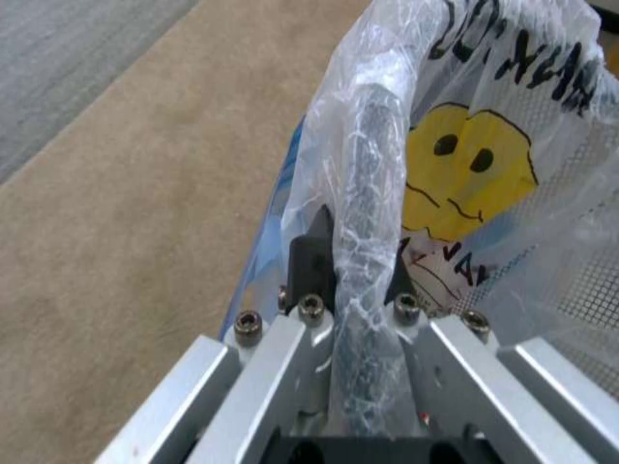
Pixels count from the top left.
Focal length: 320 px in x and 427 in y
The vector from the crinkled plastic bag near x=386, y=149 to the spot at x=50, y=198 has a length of 59.4 cm.
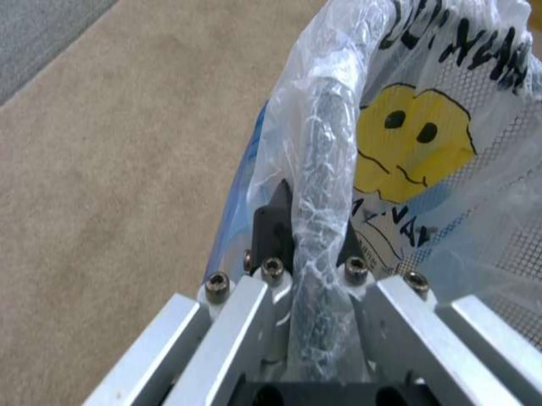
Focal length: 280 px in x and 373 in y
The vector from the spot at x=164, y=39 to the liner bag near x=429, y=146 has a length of 68.8 cm.
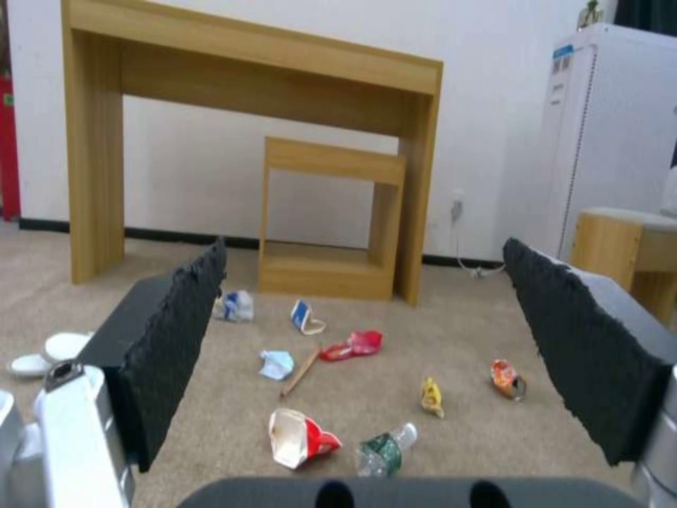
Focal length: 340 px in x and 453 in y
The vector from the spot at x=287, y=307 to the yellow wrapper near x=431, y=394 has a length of 62.1 cm.
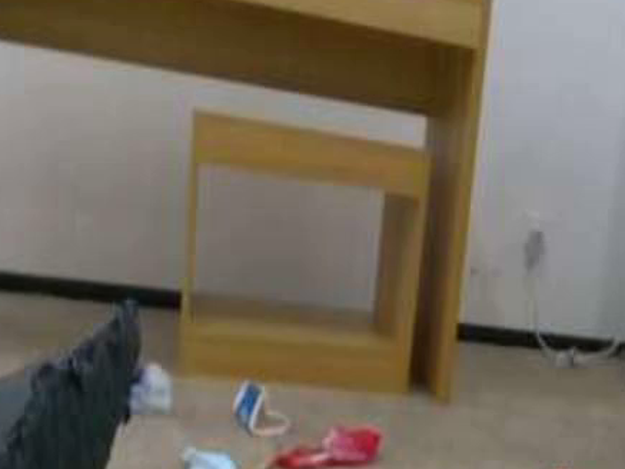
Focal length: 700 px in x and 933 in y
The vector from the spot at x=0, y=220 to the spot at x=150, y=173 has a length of 45.4 cm.
